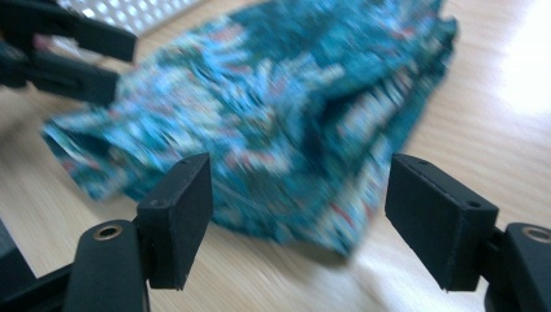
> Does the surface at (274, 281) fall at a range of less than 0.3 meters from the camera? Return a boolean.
True
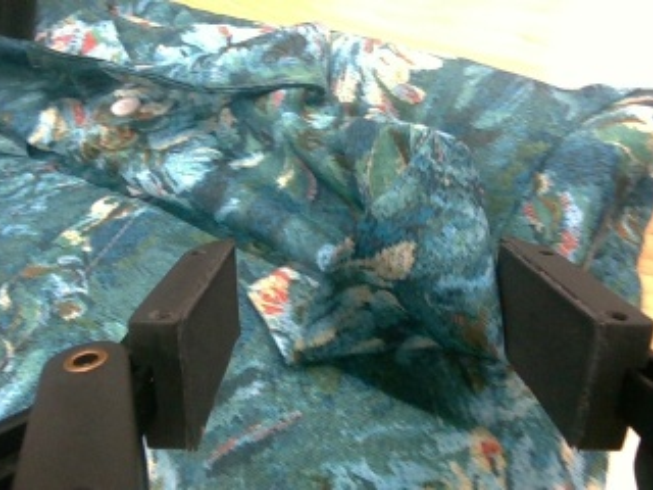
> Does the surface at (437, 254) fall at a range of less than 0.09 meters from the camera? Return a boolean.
False
